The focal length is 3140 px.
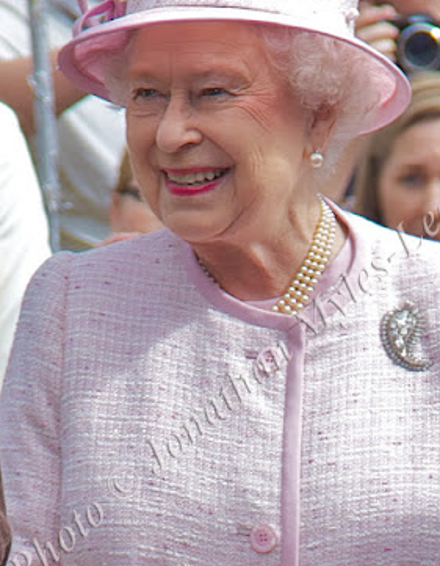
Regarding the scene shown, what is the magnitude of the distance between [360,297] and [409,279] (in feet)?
0.29

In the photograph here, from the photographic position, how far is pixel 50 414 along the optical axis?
5231 mm

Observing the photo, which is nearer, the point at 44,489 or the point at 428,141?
the point at 44,489

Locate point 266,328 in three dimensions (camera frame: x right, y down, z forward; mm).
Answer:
(79, 76, 5281)

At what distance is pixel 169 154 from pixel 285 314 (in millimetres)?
349

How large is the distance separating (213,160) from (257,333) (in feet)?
1.01

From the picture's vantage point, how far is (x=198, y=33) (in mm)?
5163

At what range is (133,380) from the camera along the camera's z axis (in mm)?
5236

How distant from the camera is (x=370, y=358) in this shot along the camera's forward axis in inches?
205

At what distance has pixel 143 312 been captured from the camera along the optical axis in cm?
538

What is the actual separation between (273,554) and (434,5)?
3972mm

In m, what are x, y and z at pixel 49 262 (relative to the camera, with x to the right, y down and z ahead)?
(-0.30, -0.04, 5.53)

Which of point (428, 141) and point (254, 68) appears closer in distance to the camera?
point (254, 68)

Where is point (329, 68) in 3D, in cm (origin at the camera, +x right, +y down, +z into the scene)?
(18, -36, 525)

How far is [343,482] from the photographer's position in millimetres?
5013

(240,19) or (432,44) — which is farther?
(432,44)

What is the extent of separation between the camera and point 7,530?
13.0 ft

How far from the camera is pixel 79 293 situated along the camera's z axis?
540 cm

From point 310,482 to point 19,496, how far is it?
0.48 m

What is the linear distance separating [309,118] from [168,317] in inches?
16.4

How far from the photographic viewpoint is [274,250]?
210 inches
